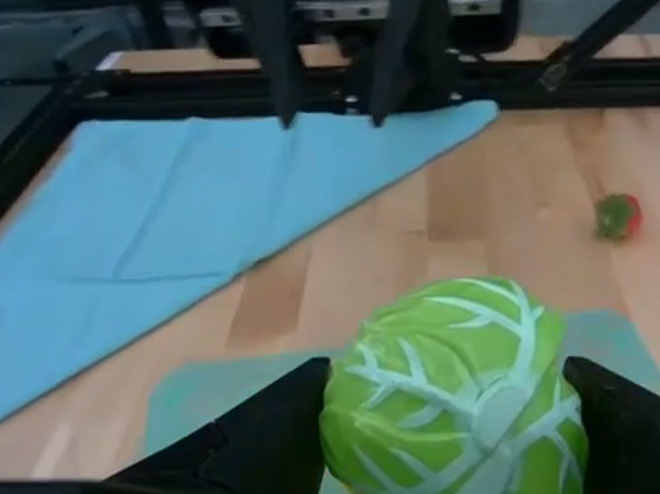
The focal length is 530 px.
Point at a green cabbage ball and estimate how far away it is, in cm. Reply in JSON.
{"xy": [453, 439], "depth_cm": 7.5}
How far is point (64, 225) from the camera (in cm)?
45.8
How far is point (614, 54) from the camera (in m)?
0.599
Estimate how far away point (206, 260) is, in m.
0.421
